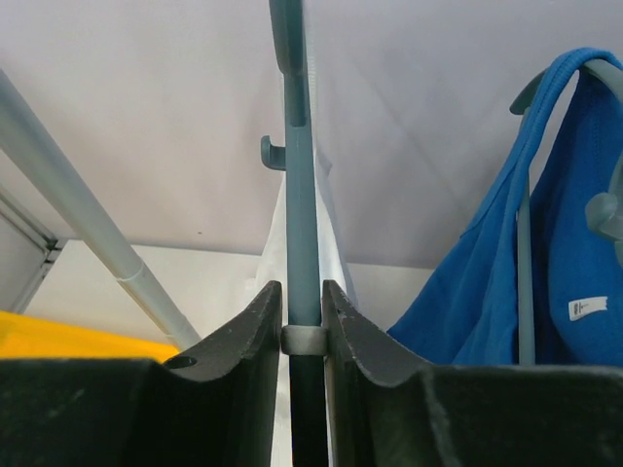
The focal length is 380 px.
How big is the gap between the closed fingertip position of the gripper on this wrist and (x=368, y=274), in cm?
51.4

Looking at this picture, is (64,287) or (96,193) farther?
(64,287)

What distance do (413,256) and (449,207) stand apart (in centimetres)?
12.9

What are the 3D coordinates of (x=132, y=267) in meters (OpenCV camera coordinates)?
(-0.118, 0.020, 0.250)

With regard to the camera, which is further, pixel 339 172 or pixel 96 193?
pixel 96 193

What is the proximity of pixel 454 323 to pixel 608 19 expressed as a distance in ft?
0.961

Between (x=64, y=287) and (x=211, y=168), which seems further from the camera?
(x=64, y=287)

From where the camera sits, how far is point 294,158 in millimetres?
132

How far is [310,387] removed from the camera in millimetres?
113

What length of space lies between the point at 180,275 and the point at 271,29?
0.451m

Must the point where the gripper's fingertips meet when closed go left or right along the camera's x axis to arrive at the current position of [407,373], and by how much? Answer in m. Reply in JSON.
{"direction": "right", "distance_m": 0.021}

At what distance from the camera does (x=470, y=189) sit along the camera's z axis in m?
0.503

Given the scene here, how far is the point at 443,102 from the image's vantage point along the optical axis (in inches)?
16.05

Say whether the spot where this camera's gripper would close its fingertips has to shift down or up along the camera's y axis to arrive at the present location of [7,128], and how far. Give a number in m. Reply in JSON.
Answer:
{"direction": "up", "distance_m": 0.065}

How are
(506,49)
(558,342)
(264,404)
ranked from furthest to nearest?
(506,49)
(558,342)
(264,404)

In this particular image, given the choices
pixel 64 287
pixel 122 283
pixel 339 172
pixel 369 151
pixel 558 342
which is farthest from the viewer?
pixel 64 287

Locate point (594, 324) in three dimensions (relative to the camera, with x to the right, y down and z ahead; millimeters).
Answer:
(123, 38, 164)

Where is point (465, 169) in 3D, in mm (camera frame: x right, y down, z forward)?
(194, -84, 478)

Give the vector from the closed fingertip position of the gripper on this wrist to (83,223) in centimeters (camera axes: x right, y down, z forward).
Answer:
(-12.1, -2.8, 5.8)

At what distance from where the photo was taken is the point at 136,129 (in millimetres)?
499

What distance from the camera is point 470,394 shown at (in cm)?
3.3

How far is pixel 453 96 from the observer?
400 millimetres

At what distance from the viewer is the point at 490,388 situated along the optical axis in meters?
0.033

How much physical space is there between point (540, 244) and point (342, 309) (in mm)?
174

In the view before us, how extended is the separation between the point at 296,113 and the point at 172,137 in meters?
0.417

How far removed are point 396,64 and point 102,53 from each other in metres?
0.318

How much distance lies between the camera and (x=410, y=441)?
0.046 metres
